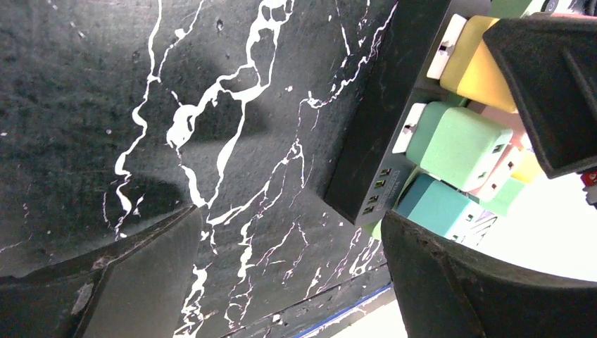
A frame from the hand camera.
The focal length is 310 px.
Which edge of the image, right or left, is the gripper closer to than the green plug at 457,144 is? Answer: left
For a grab at the centre of this view, which way would the grab be too far relative to the teal plug at 436,208, left or right? Answer: left
Which of the gripper's sides, left or right, faces away from the strip from the wrist camera's view? Answer: left
